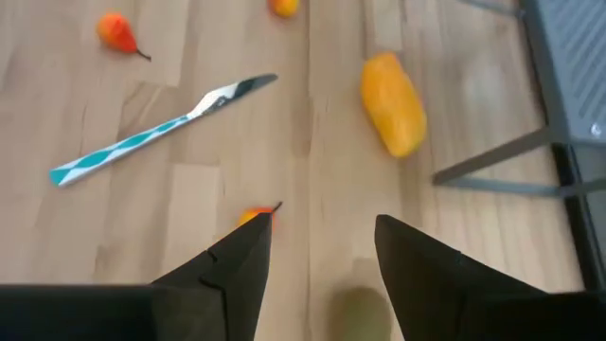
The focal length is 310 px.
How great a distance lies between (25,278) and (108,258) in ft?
0.184

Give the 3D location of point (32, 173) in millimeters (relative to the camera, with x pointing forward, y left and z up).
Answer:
(252, 221, -1)

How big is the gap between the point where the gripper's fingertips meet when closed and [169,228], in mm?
210

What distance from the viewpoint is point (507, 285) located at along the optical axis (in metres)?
0.059

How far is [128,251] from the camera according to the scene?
10.19 inches

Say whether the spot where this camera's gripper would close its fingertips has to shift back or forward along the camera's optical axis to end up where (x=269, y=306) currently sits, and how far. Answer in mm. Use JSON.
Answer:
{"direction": "forward", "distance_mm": 173}

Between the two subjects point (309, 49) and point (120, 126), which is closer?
point (120, 126)

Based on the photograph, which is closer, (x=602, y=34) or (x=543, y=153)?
(x=602, y=34)

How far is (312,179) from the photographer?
32.7cm

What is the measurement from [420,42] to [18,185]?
0.481m

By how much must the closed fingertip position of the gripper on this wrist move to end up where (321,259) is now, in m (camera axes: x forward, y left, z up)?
(0.199, -0.011, -0.068)

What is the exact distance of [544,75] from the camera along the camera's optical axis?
25.4 centimetres

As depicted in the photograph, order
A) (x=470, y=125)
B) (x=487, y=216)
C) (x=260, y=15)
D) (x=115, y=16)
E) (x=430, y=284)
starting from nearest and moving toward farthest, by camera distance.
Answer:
(x=430, y=284) < (x=115, y=16) < (x=260, y=15) < (x=487, y=216) < (x=470, y=125)

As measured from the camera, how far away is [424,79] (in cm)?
41.6

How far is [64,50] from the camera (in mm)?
284

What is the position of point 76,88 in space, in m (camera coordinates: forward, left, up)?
(0.278, 0.204, 0.077)

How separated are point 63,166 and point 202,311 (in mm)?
273

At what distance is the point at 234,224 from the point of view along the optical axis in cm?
29.2

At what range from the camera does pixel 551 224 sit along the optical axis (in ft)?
1.377

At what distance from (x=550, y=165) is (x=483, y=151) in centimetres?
12.8

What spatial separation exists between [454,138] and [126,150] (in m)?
0.384

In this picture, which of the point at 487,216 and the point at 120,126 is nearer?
the point at 120,126

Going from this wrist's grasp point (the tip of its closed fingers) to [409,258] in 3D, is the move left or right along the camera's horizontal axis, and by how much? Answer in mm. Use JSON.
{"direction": "right", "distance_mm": 18}

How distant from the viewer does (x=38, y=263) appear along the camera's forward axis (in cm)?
23.8

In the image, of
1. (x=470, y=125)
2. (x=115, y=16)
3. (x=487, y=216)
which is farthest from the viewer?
(x=470, y=125)

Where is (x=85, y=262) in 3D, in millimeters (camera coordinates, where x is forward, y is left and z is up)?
(248, 174, -73)

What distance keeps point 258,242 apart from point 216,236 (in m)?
0.215
